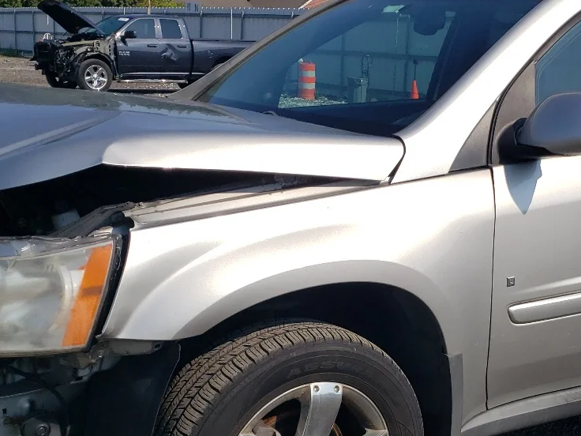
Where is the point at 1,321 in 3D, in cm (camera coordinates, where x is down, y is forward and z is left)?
(25, 258, 68)

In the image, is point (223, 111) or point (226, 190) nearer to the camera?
point (226, 190)

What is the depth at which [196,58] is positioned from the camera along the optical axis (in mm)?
25927

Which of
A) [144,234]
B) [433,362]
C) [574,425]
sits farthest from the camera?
[574,425]

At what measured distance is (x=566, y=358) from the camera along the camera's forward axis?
132 inches

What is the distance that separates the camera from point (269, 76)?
13.7ft

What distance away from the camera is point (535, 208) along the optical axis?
3173mm

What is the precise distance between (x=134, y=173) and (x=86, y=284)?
1.66ft

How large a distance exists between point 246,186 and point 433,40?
108 cm

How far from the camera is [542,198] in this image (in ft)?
10.5

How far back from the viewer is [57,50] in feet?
80.9

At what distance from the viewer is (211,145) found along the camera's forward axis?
279 centimetres

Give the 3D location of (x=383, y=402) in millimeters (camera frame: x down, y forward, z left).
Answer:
(519, 2941, -259)

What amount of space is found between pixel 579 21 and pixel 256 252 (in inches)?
55.3

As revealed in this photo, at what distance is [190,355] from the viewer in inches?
114

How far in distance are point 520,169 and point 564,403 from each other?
2.71 ft

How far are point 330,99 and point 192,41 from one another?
2263 cm

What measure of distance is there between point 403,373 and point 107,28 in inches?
923

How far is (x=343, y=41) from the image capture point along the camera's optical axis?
4081 millimetres

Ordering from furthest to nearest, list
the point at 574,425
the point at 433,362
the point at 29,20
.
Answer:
the point at 29,20, the point at 574,425, the point at 433,362

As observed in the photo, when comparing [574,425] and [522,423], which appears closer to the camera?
[522,423]

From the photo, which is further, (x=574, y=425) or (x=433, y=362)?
(x=574, y=425)

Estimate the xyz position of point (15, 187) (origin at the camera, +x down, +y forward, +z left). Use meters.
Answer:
(-0.07, 2.74, 0.68)
